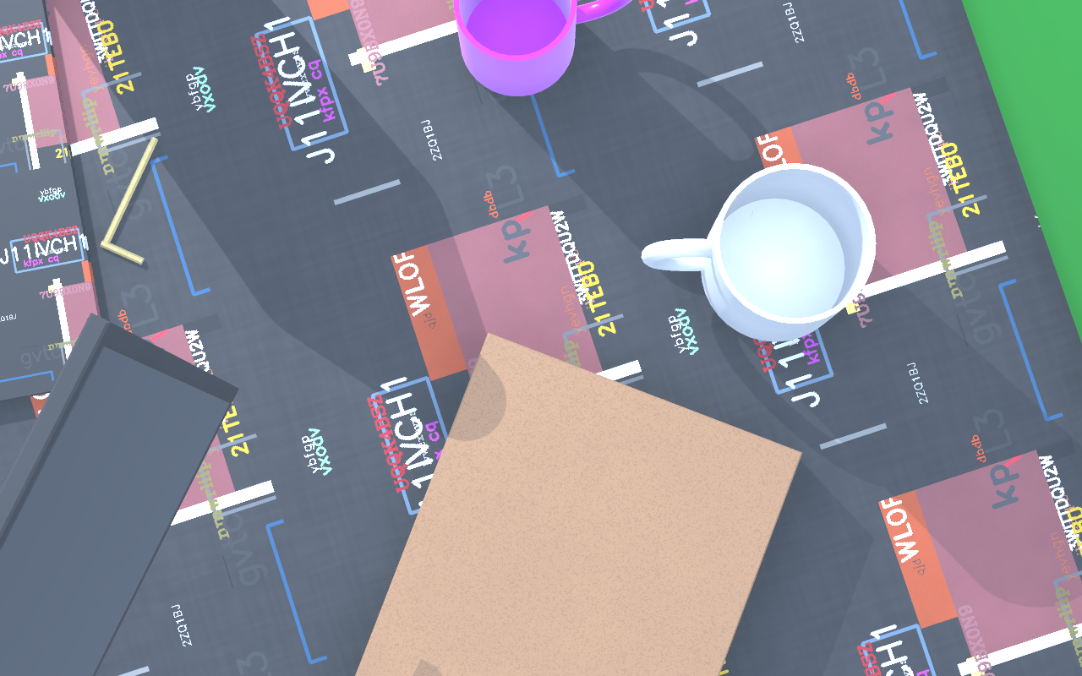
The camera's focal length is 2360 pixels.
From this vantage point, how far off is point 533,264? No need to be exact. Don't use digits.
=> one hundred thirty-seven centimetres
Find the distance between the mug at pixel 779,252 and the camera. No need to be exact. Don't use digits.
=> one hundred thirty-seven centimetres
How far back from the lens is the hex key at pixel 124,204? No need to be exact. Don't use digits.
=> one hundred thirty-seven centimetres
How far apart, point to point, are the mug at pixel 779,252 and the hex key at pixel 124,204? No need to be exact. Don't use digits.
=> thirty-eight centimetres
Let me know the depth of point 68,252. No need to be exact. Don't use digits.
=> one hundred thirty-six centimetres
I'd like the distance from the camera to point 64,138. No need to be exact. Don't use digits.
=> one hundred thirty-seven centimetres
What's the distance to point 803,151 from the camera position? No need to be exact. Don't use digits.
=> one hundred thirty-eight centimetres
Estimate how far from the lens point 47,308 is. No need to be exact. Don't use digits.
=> one hundred thirty-six centimetres
